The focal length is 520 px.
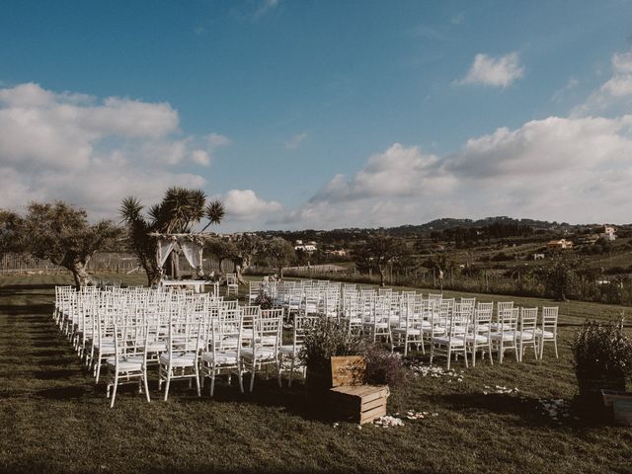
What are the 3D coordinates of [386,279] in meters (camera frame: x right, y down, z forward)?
(4.57, 2.78, 33.94)

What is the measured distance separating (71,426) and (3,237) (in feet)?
70.6

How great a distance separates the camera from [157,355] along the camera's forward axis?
8.67m

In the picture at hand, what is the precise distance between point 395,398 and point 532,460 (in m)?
2.26

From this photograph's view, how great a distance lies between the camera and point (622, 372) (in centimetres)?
625

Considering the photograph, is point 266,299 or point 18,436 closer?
point 18,436

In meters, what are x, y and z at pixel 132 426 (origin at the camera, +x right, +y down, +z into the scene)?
(-2.01, 2.08, 5.76)

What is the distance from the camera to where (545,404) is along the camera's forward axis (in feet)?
22.1

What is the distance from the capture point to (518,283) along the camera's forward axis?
26.6 m

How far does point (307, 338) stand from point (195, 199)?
21.0 meters

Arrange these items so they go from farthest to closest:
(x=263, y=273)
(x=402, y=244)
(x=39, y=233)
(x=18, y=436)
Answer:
(x=263, y=273) → (x=402, y=244) → (x=39, y=233) → (x=18, y=436)

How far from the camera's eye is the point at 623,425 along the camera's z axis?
5.86m

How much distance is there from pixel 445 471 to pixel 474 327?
4.95 meters

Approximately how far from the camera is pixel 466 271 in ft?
122

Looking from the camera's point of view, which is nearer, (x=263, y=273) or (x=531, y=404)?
(x=531, y=404)

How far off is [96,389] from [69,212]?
1903cm

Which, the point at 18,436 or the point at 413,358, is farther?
the point at 413,358

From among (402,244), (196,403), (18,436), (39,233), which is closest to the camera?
(18,436)

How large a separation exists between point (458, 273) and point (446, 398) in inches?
1138

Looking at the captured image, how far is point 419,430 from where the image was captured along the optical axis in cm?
572

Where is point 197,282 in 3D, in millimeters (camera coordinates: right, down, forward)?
(-5361, 2086, 23812)

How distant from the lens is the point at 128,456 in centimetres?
485

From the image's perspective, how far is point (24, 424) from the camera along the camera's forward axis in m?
5.77
